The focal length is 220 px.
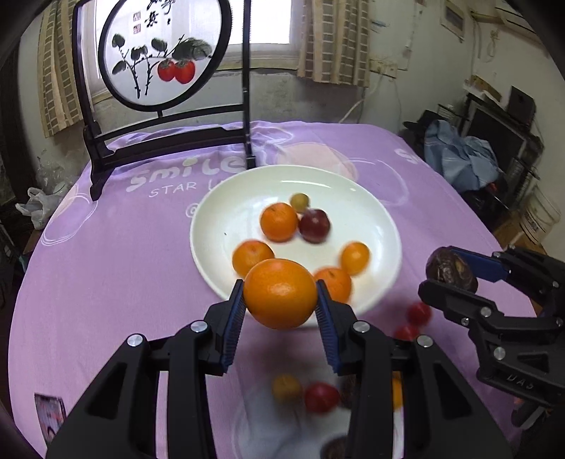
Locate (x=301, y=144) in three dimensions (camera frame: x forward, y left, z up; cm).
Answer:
(43.8, -4.6, 19.0)

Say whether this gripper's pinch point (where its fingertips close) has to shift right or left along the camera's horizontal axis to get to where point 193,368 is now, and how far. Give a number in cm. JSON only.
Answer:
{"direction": "left", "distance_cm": 2.7}

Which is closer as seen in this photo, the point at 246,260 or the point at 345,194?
the point at 246,260

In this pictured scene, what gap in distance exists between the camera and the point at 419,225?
299mm

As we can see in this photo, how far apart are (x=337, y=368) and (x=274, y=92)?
1.082m

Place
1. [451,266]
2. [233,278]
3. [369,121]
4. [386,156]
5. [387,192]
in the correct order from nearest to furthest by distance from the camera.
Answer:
1. [451,266]
2. [233,278]
3. [387,192]
4. [386,156]
5. [369,121]

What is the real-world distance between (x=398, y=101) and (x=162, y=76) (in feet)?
4.078

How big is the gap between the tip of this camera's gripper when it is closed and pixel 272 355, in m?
0.093

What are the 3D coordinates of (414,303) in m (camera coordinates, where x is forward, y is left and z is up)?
(0.199, -0.150, -0.079)

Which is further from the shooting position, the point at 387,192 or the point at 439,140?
the point at 439,140

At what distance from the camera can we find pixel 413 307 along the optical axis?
0.196m

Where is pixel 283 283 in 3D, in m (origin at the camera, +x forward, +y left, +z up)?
(0.097, -0.002, -0.023)

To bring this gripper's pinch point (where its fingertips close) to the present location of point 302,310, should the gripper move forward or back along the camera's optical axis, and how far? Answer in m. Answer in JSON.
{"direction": "back", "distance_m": 0.034}

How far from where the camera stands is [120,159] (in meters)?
0.358

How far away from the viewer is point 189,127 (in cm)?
48.9

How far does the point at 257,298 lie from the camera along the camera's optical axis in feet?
0.318

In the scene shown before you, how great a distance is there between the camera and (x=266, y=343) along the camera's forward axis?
0.613 ft

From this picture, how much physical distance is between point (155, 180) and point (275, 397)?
0.386 m

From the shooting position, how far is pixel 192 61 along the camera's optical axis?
0.252 m

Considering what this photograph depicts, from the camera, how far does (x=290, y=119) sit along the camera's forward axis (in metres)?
0.999

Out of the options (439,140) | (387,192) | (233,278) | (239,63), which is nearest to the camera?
(233,278)

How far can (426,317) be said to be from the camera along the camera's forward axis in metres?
0.183

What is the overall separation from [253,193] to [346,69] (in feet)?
2.643

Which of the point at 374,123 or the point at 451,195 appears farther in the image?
the point at 374,123

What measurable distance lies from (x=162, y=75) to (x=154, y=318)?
385 millimetres

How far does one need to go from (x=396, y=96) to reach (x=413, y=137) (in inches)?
10.21

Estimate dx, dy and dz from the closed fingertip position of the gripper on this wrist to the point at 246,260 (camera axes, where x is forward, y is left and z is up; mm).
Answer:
(76, 31, 8)
